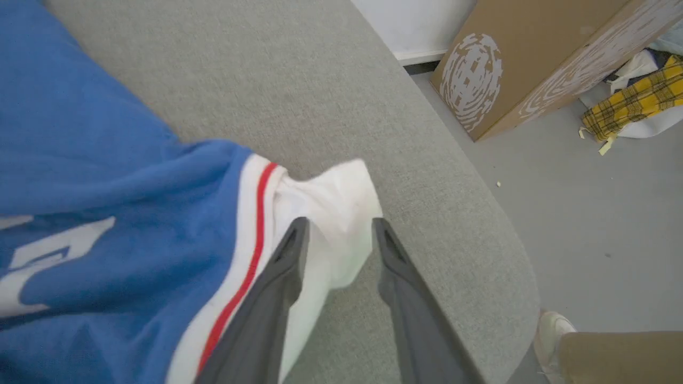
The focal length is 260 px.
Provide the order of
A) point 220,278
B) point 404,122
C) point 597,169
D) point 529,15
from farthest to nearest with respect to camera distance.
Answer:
point 597,169 → point 529,15 → point 404,122 → point 220,278

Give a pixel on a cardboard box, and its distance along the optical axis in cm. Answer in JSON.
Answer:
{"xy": [533, 58], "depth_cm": 52.0}

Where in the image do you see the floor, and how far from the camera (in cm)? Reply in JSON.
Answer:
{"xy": [587, 213], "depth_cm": 72.8}

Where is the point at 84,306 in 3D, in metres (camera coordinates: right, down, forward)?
(-0.117, 0.052, 0.117)

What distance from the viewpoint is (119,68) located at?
0.584ft

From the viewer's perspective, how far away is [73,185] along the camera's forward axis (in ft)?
0.414

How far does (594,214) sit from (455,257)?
85.9cm

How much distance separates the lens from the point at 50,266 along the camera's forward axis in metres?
0.115

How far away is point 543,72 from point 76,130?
704mm

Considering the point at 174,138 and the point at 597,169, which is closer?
the point at 174,138

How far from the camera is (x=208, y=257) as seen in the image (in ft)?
0.453

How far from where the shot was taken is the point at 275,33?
0.231 meters

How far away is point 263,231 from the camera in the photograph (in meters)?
0.141

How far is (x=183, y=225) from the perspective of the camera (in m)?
0.142

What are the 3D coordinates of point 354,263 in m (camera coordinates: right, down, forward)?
(0.009, 0.040, 0.147)

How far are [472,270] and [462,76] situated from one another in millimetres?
653

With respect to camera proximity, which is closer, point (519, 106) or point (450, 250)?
point (450, 250)

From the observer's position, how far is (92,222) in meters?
0.128

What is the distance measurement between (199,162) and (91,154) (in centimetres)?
5.9
